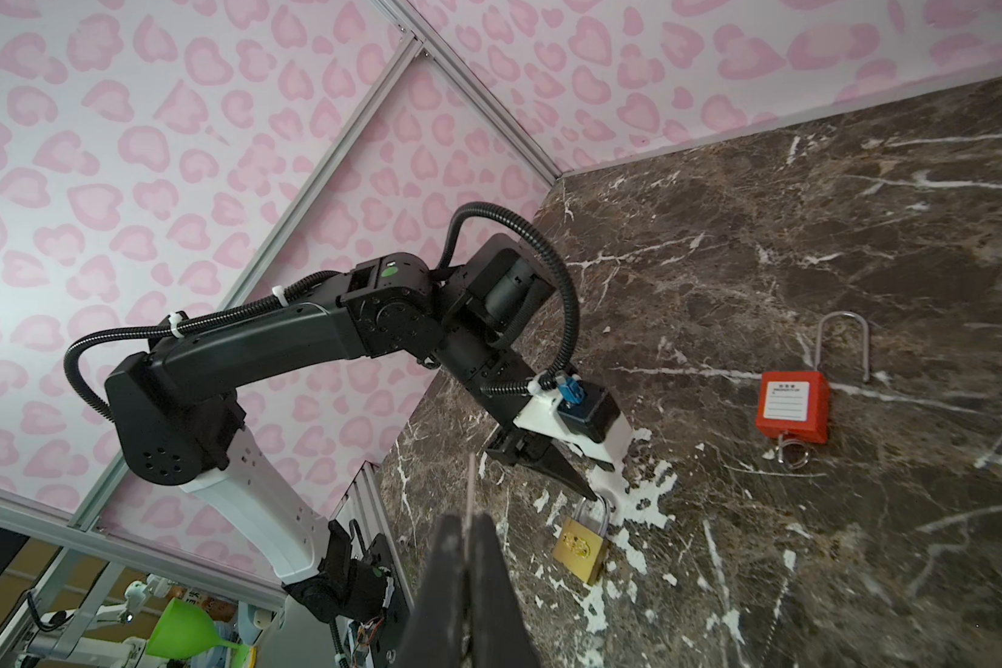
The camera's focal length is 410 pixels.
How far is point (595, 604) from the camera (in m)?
0.36
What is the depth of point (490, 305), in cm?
34.8
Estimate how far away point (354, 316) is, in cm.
33.2
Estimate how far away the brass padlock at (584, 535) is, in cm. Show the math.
Real size ≈ 4.4 cm
Edges: (562, 527), (607, 544)
Apparent size = √((607 − 562)² + (544 − 527)²) = 48 px
Depth = focal length × real size ÷ apparent size = 410 × 4.4 ÷ 48 = 37.6 cm
